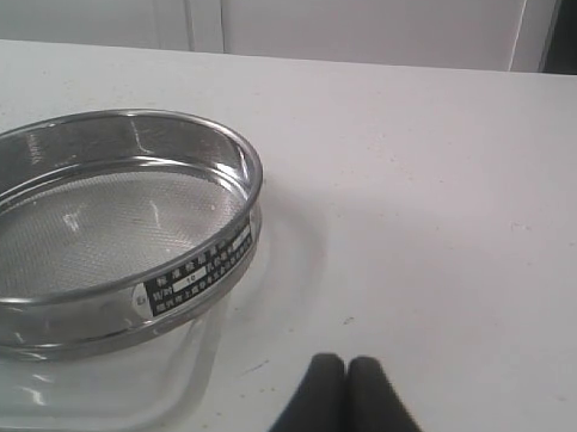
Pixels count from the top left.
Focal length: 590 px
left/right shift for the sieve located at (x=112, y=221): Left 6.2 inches
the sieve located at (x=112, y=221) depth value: 16.1 inches
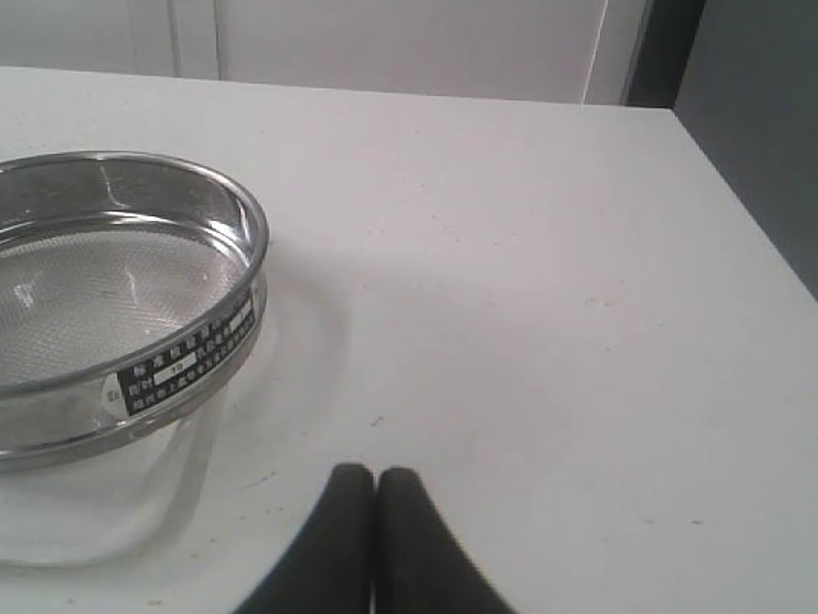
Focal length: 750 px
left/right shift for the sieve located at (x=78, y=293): Left 6.2 inches
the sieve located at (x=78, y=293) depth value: 16.1 inches
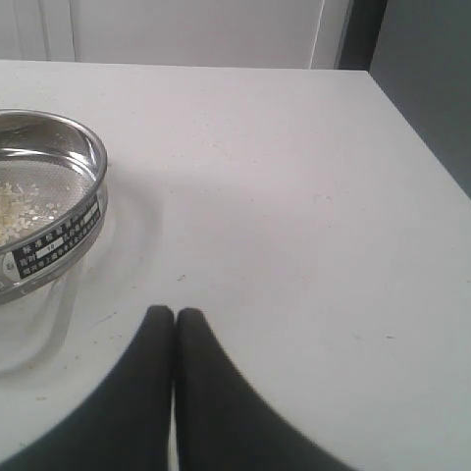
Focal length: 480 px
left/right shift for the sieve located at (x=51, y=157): Left 4.3 inches
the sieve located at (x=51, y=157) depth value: 17.6 inches
